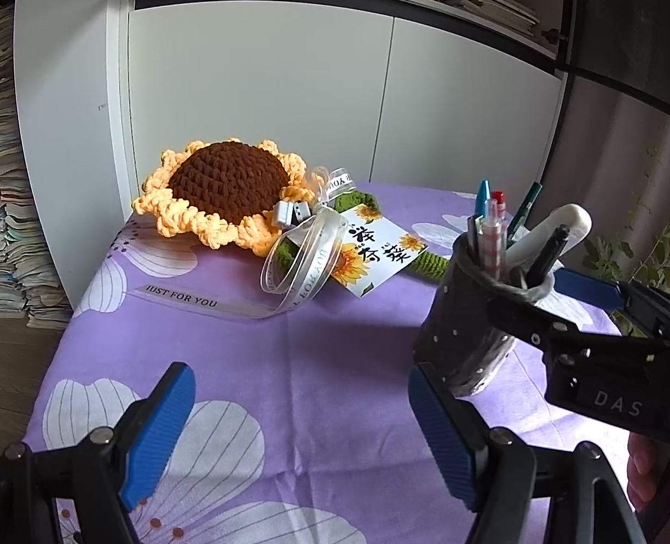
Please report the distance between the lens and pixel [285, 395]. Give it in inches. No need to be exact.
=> Approximately 8 inches.
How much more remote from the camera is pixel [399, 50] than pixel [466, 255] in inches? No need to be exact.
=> Approximately 15 inches.
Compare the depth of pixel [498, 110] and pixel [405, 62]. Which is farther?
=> Pixel [498, 110].
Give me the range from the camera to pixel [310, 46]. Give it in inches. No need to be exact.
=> Approximately 21 inches.
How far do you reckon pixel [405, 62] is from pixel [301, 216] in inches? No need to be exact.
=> Approximately 20 inches.
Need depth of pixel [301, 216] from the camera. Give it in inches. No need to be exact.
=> Approximately 12 inches.
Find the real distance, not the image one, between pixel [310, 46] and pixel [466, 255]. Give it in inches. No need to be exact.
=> Approximately 22 inches.
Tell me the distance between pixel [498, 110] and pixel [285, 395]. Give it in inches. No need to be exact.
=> Approximately 32 inches.
